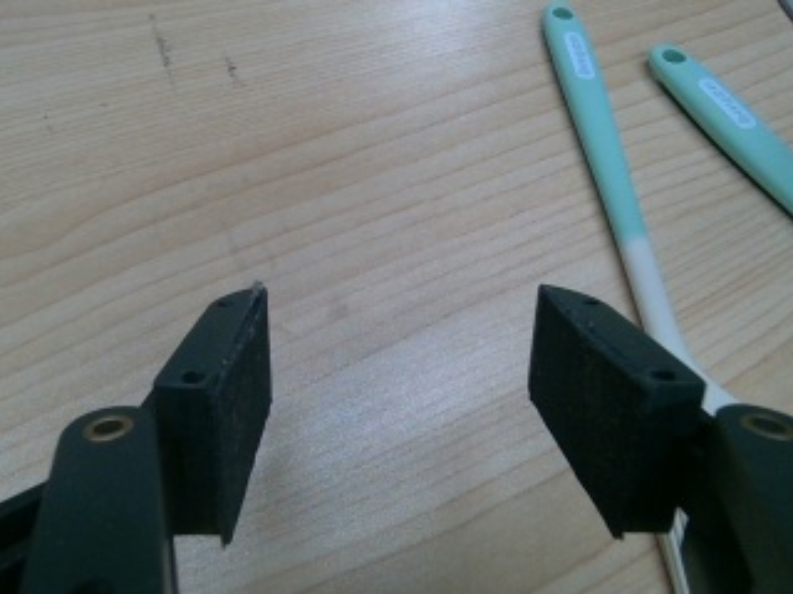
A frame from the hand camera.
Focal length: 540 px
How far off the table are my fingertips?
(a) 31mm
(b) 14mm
a
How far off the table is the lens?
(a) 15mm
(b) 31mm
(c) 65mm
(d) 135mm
d
